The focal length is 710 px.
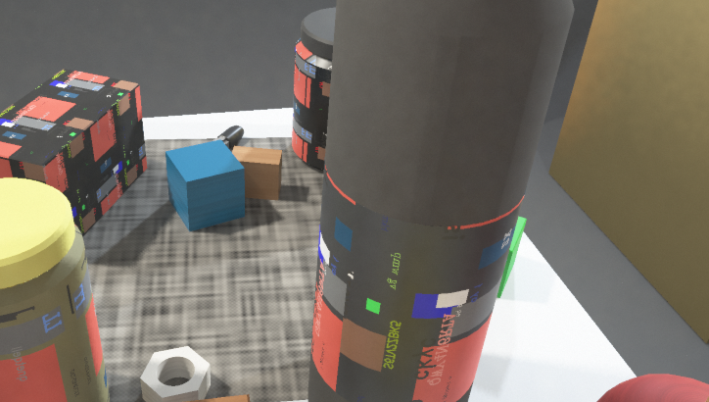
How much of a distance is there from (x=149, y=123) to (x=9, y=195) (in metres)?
0.324

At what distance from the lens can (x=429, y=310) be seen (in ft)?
0.993

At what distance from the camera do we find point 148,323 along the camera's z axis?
1.416 feet

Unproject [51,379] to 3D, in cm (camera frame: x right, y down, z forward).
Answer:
(-13.6, 8.0, 31.7)

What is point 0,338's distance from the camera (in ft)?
0.957

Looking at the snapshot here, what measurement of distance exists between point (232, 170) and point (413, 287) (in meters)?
0.238

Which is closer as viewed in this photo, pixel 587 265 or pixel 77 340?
pixel 77 340

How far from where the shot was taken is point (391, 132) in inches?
10.20

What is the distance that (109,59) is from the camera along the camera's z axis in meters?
2.239

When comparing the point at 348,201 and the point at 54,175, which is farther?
the point at 54,175

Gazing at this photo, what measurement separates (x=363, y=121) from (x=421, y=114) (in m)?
0.024

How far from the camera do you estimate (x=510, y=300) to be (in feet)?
1.566

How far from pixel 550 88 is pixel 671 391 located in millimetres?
156

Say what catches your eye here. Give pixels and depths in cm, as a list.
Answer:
- block [260, 172]: 53.2 cm
- nut [172, 369]: 39.5 cm
- cube [206, 184]: 49.2 cm
- box [65, 142]: 44.8 cm

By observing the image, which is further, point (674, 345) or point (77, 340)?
point (674, 345)

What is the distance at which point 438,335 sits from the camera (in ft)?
1.028

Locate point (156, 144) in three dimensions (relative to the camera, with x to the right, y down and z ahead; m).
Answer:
(-0.167, -0.047, 0.597)

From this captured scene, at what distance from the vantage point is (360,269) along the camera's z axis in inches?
11.82
